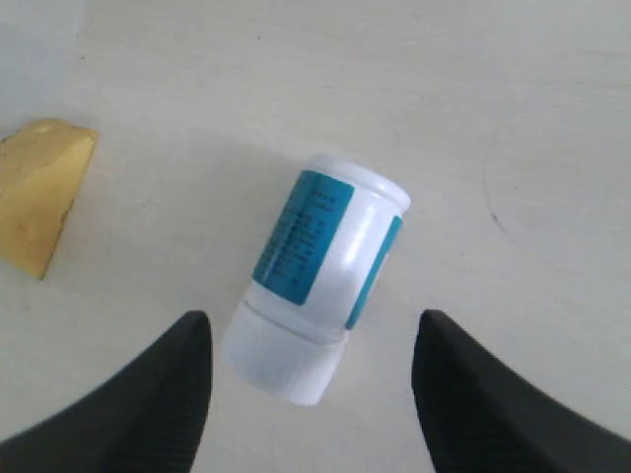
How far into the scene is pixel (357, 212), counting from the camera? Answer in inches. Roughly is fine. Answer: about 5in
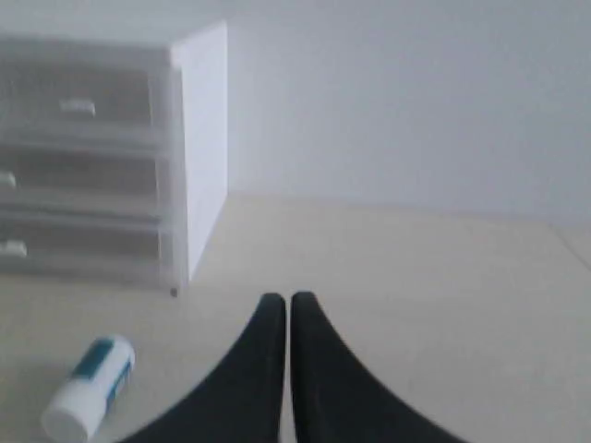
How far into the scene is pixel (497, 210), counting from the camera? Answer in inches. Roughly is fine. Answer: about 27in
